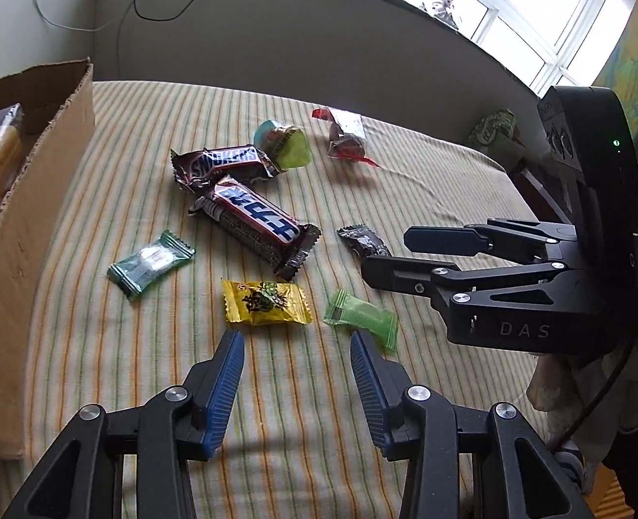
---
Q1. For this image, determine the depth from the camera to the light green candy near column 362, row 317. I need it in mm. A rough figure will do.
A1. 172

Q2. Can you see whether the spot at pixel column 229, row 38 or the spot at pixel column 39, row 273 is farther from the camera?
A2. spot at pixel column 229, row 38

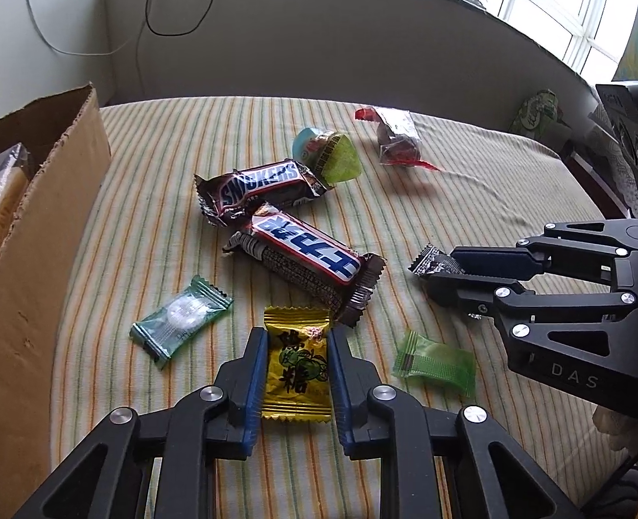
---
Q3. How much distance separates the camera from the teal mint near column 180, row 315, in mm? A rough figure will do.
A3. 123

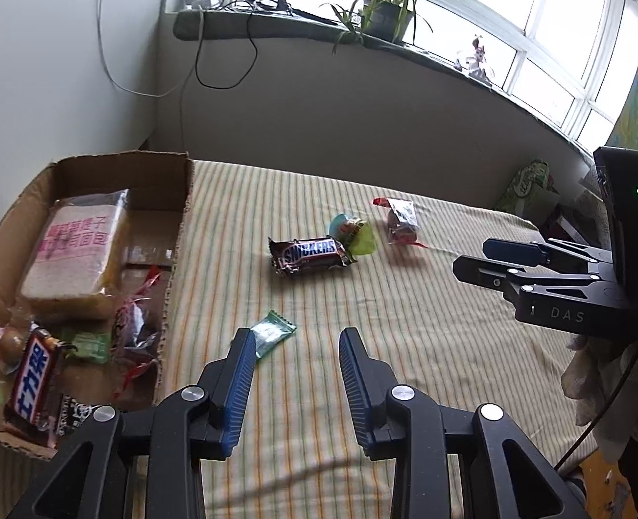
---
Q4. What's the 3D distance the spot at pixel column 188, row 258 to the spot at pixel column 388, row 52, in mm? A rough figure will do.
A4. 666

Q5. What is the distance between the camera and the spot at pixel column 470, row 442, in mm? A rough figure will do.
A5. 64

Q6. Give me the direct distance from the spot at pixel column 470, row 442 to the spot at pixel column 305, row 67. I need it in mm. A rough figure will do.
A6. 736

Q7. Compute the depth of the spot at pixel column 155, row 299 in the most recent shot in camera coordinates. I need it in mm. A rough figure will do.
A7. 170

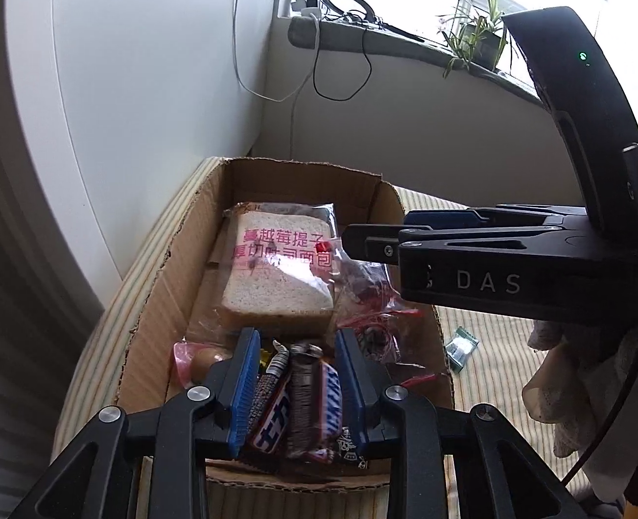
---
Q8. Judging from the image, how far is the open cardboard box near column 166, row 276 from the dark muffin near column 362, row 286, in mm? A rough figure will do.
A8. 127

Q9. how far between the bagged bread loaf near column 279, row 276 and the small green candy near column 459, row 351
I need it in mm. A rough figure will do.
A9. 164

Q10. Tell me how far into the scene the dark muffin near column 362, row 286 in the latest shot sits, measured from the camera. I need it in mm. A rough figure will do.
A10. 196

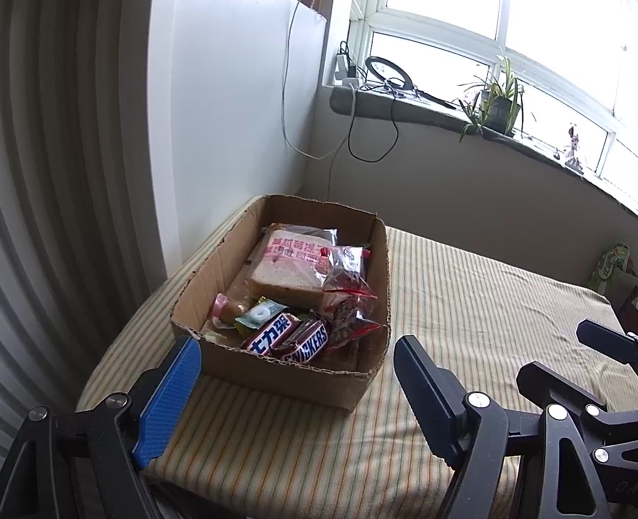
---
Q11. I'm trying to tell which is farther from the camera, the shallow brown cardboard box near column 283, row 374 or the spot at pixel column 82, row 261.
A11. spot at pixel column 82, row 261

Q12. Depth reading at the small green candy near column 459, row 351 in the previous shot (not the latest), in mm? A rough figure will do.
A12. 229

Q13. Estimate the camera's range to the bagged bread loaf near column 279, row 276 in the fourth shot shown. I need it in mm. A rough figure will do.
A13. 215

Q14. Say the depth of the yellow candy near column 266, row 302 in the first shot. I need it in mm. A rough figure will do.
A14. 150

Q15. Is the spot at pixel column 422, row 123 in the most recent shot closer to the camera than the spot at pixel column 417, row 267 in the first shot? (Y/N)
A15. N

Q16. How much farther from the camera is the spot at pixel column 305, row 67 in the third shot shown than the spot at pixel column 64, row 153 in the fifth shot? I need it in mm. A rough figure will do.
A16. 364

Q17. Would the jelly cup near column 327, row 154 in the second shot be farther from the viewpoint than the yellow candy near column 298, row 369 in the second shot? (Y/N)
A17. Y

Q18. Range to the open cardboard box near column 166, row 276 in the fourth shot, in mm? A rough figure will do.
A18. 174

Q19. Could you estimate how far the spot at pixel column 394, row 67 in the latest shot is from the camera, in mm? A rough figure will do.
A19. 1130

